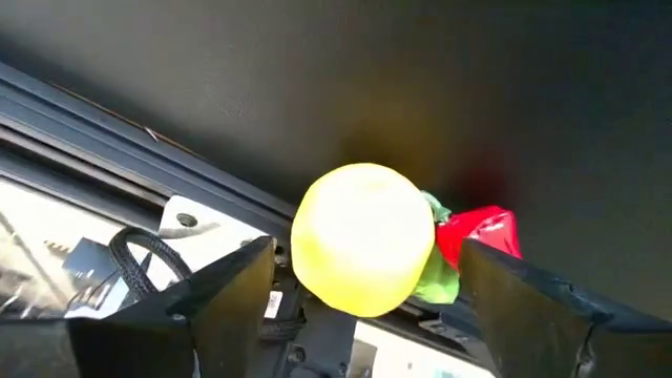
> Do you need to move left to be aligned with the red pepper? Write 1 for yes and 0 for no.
0
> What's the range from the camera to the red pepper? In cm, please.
12.6 cm
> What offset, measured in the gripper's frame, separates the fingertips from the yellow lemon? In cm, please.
left by 0.3 cm, up by 0.7 cm, forward by 0.3 cm
